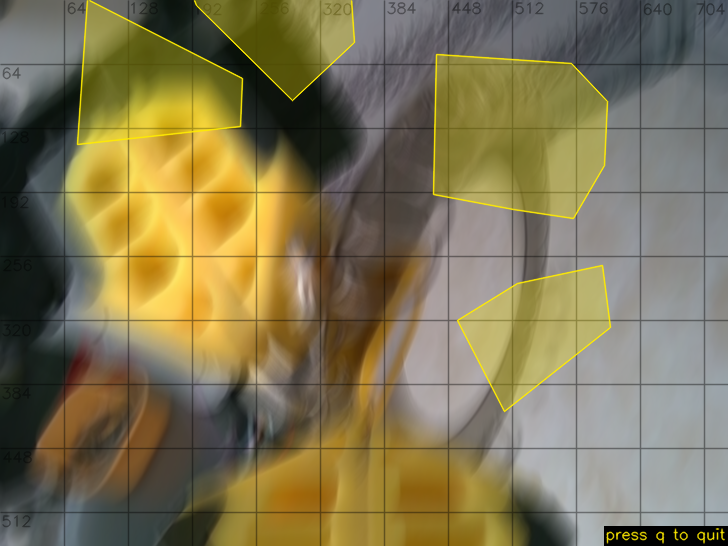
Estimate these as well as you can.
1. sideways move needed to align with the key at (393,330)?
right: 6 mm
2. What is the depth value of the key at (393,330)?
~109 mm
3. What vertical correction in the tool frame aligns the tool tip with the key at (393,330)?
up: 13 mm
